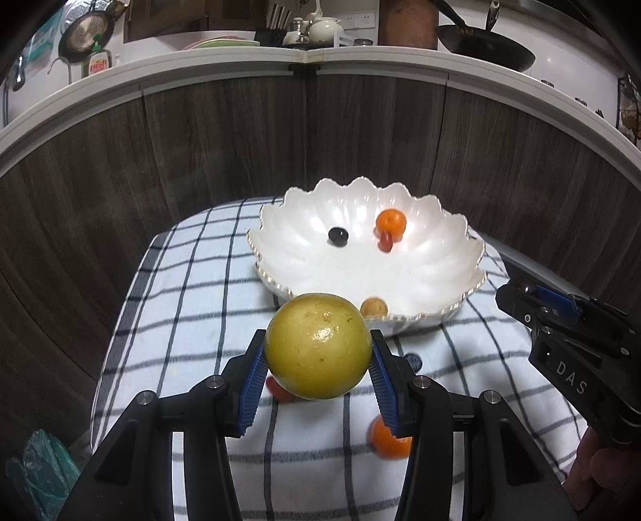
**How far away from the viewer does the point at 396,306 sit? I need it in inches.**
Roughly 10.5in from the viewpoint.

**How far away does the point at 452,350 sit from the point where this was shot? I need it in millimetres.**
Close to 225mm.

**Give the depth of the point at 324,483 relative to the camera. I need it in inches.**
Around 5.4in.

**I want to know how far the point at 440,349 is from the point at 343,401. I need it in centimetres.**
Approximately 11.7cm.

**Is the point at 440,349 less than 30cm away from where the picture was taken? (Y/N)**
Y

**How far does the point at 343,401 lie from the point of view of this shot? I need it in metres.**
Maybe 0.194m.

